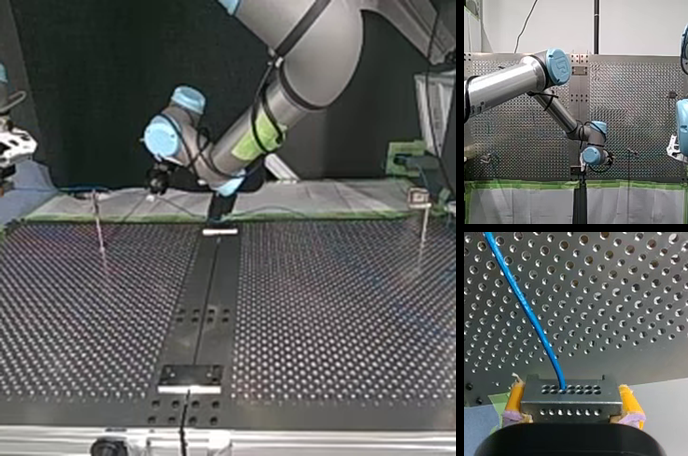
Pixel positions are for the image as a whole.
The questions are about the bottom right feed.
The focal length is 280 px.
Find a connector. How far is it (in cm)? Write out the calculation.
Position in the image: (569, 408)
Opposite edges: (522, 398), (621, 399)
Apparent size = sqrt((621 - 522)^2 + (399 - 398)^2) = 99 px
Real size: about 4.0 cm
Distance = focal length * real size / apparent size = 280 * 4.0 / 99 = 11.3 cm
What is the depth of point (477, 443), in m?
0.578
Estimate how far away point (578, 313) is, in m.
0.318
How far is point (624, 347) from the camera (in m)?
0.340
